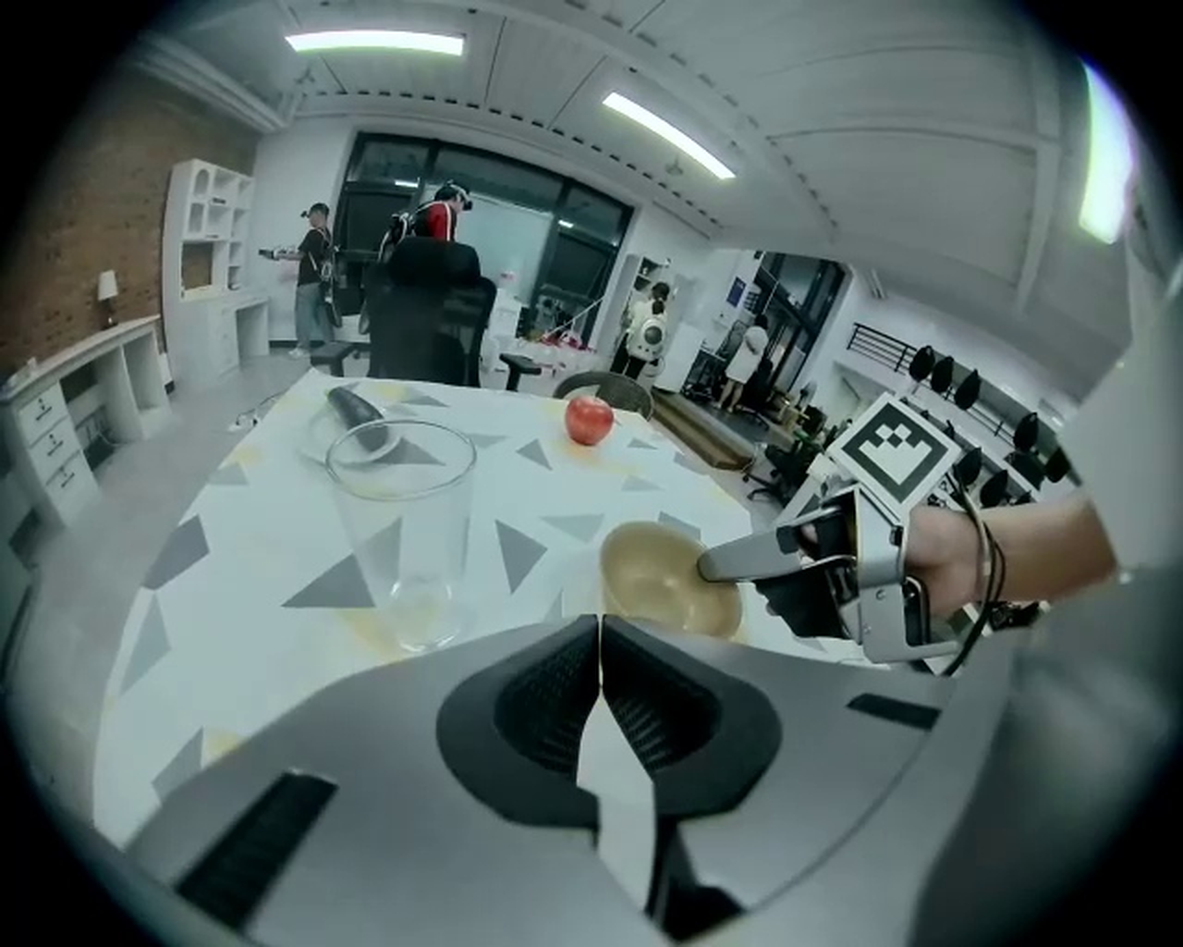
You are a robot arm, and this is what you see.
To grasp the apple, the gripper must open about 75 mm.
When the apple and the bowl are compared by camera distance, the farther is the apple.
